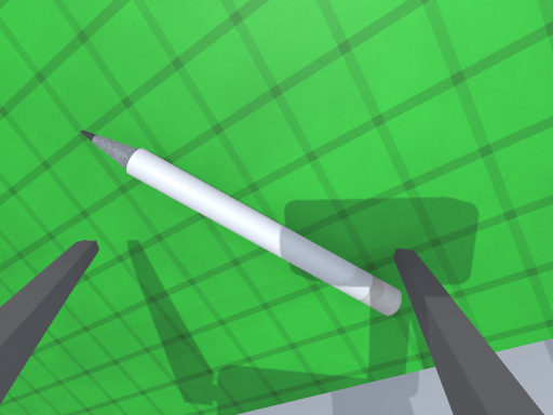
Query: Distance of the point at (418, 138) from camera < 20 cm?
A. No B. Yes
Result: B
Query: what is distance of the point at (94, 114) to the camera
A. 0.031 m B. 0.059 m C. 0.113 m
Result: C
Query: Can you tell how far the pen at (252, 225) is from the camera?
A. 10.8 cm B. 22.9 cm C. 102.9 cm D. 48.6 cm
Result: A
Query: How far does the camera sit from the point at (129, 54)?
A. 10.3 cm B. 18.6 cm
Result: A
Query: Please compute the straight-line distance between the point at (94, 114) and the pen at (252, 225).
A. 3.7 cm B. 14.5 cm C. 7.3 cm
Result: C
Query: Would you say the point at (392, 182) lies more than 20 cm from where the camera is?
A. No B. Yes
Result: A
